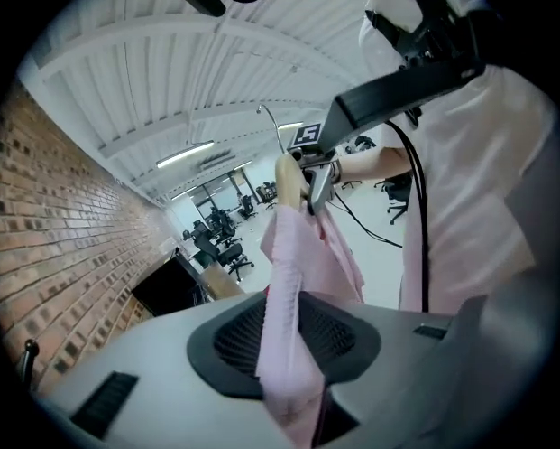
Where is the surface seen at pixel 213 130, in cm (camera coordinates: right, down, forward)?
(-161.4, -225.1, 271.6)

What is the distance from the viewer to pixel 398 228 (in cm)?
204.2

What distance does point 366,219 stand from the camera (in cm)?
269.9

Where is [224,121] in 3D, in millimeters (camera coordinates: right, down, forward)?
(-1307, -2423, 2645)

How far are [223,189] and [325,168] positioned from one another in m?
5.294

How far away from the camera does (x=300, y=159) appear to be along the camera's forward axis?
0.229m

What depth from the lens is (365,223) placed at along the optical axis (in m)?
2.597

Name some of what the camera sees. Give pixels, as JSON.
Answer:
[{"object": "garment", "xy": [286, 310]}]

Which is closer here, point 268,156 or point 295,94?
point 295,94

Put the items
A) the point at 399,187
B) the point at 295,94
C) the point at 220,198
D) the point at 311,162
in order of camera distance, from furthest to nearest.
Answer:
the point at 220,198, the point at 295,94, the point at 399,187, the point at 311,162

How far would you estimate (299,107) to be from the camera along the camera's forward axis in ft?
12.341

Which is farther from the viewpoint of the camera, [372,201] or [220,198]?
[220,198]

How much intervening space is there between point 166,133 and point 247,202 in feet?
11.165

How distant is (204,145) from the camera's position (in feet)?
8.421

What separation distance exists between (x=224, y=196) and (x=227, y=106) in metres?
3.143

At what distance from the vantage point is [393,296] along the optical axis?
4.185ft

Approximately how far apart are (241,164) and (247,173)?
1.429 feet

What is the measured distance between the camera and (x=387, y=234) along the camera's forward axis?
207.9 cm
